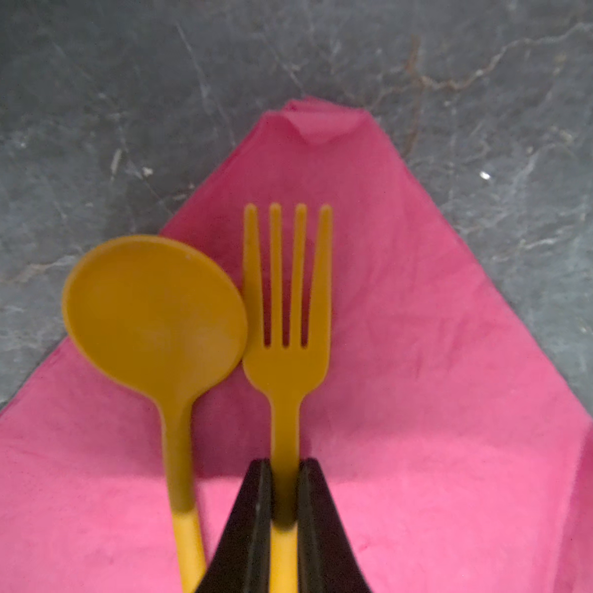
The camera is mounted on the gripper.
After turning the image a quarter turn counterclockwise, would the orange fork located at [286, 371] sit below or above the orange spoon located at [154, 310]?
Above.
If the orange fork located at [286, 371] started tipping sideways toward the orange spoon located at [154, 310], which side of the orange fork located at [286, 371], right or left as the camera sees it, would need a brace?
Left.
